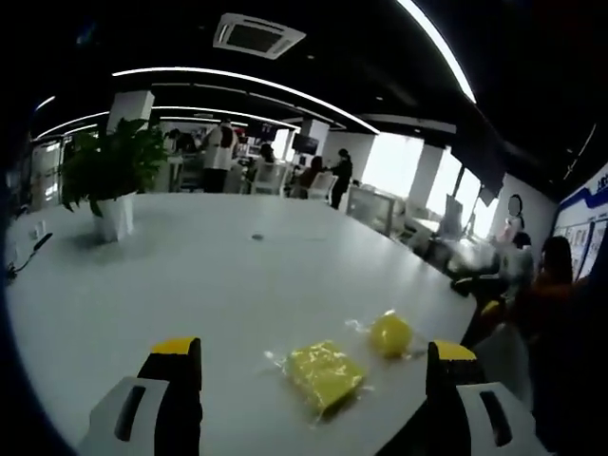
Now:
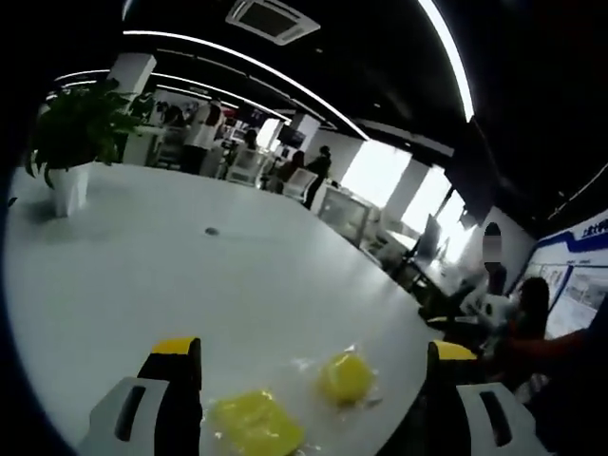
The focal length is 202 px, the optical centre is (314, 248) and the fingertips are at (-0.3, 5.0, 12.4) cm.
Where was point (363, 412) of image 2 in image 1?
[408, 362]
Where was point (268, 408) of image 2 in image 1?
[334, 353]
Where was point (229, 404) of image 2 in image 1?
[302, 351]
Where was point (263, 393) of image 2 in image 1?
[327, 341]
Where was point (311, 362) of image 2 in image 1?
[360, 324]
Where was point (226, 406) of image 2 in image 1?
[299, 353]
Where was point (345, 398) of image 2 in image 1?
[392, 351]
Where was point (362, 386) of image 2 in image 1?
[406, 338]
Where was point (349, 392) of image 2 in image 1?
[395, 344]
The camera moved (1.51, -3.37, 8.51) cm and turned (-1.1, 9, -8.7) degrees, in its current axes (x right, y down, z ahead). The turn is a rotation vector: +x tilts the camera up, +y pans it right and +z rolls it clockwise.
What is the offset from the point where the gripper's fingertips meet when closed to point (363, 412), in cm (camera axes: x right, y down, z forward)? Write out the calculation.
Same point in image 1: (408, 362)
Lens distortion: too large to triangulate
Depth ≈ 23.0 cm
Right of the camera ≈ 7.7 cm
Down from the camera ≈ 25.8 cm
From the fingertips = (right, down, depth) - fingertips = (7.7, 25.8, 23.0) - (-0.3, 5.0, 12.4) = (8.0, 20.8, 10.6) cm
Is that point where the fingertips would close? no
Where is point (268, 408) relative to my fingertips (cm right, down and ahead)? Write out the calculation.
Same point in image 1: (334, 353)
Lens distortion: too large to triangulate
Depth ≈ 16.0 cm
Right of the camera ≈ -4.9 cm
Down from the camera ≈ 17.1 cm
From the fingertips = (right, down, depth) - fingertips = (-4.9, 17.1, 16.0) - (-0.3, 5.0, 12.4) = (-4.6, 12.1, 3.6) cm
Is that point where the fingertips would close? no
